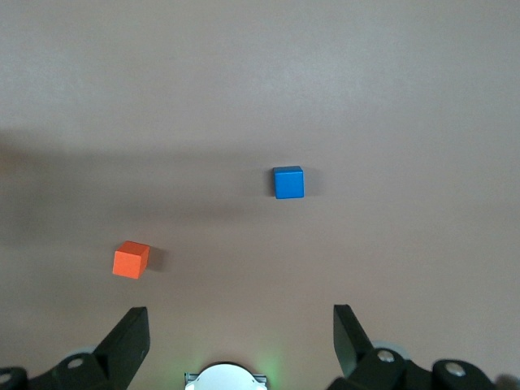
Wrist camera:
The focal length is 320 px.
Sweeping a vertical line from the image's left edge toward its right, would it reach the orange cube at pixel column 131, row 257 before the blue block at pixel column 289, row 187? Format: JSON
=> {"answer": "yes"}
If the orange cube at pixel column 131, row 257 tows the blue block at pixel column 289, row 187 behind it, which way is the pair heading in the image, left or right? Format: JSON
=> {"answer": "left"}
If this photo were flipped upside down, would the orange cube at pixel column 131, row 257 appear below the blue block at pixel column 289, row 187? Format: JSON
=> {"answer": "no"}
